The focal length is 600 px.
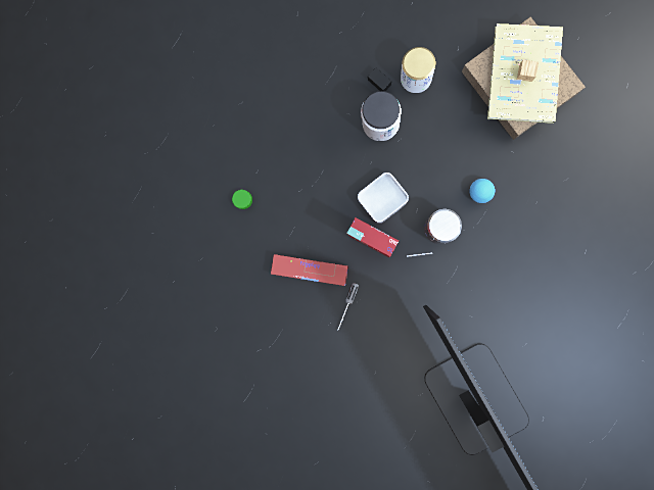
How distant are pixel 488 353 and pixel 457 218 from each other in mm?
332

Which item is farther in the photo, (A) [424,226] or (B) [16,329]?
(B) [16,329]

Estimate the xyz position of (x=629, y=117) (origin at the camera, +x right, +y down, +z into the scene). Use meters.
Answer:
(0.700, -0.294, 1.380)

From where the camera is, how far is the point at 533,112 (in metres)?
1.333

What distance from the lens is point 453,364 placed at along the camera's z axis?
4.555 feet

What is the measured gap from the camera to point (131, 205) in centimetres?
148.3

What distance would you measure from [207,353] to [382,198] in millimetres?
566

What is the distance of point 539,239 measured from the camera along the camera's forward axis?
4.560 ft

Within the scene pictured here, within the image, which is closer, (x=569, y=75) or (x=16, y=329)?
(x=569, y=75)

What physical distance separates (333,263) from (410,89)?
17.64 inches

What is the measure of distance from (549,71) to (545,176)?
0.234 metres

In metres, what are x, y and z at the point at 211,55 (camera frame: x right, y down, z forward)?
(-0.287, -0.469, 1.477)

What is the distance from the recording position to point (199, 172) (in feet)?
4.822

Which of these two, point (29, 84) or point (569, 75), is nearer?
point (569, 75)

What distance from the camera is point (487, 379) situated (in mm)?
1380

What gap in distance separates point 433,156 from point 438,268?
10.51 inches

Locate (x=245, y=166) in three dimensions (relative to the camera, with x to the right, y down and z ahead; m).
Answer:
(-0.198, -0.191, 1.460)

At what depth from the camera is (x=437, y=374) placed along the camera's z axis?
4.563ft

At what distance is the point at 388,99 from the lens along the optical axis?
4.277ft

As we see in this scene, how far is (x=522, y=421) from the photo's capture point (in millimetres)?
1370

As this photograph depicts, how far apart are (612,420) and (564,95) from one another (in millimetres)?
745
